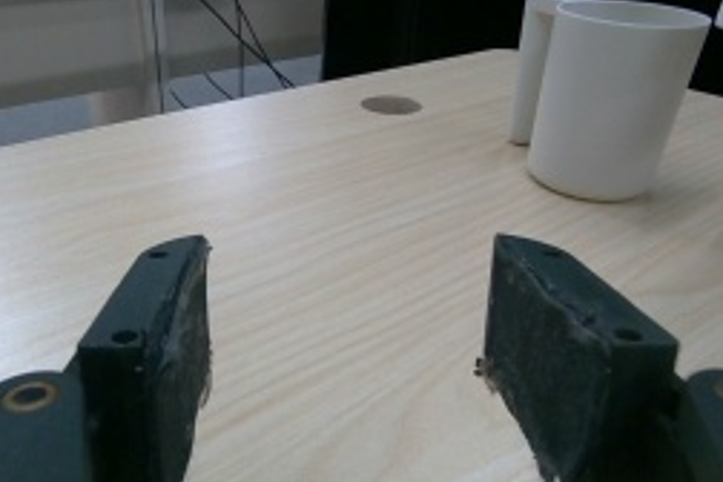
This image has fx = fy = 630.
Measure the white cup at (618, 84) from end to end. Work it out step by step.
Actual span: about 11.8 cm
Edge pixels: (595, 200), (635, 3)
Apparent span = sqrt((635 - 595)^2 + (200 - 3)^2) = 201 px
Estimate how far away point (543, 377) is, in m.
0.085
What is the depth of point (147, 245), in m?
0.304
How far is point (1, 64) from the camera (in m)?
1.434
